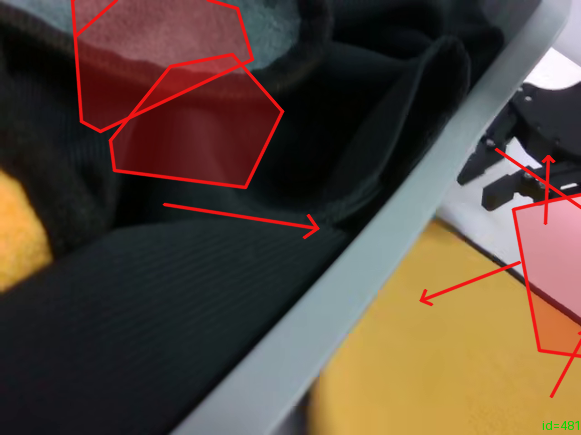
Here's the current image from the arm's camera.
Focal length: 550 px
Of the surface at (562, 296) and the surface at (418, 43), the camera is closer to the surface at (418, 43).
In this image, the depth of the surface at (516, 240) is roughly 45 cm.
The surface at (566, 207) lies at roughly 53 cm from the camera.
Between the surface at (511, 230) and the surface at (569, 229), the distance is 7 cm.
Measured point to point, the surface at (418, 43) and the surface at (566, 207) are 43 cm apart.
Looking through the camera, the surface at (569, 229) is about 49 cm away.
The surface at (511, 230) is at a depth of 46 cm.
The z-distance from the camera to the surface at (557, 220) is 50 cm.
